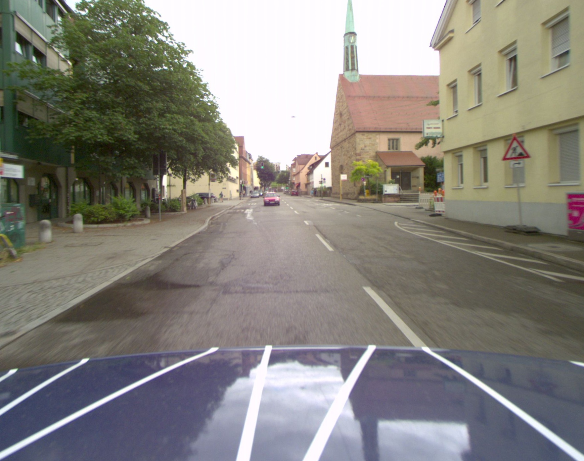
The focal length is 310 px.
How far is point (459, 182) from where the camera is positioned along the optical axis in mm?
13852

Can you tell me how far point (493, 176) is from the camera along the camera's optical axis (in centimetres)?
1134

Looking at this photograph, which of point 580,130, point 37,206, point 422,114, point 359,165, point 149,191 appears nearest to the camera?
point 580,130

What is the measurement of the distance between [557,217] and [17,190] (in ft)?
68.5

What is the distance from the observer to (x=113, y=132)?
1197 cm

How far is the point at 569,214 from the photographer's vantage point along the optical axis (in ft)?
27.2

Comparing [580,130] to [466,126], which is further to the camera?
[466,126]

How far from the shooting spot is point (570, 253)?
7.76 meters

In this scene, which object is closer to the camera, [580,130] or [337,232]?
[580,130]

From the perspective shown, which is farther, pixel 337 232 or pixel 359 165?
pixel 359 165

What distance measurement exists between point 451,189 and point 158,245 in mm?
12385

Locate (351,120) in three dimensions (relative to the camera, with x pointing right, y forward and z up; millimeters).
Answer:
(7936, 41004, 15060)

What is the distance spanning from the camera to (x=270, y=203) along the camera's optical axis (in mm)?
31786

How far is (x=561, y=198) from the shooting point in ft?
28.9

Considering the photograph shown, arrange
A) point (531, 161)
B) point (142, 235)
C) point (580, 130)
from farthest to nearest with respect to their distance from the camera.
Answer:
point (142, 235) → point (531, 161) → point (580, 130)

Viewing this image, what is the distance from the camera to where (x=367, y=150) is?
39.7m

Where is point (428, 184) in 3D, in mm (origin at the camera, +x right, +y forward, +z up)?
(16813, 39246, 5980)

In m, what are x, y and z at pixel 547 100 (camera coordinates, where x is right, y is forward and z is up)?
(7.04, 8.67, 3.66)

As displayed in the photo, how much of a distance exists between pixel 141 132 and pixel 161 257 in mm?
8326

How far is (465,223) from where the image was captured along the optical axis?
43.5ft

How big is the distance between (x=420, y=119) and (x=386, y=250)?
129 feet

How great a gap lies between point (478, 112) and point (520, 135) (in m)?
2.30

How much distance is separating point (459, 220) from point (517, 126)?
471cm
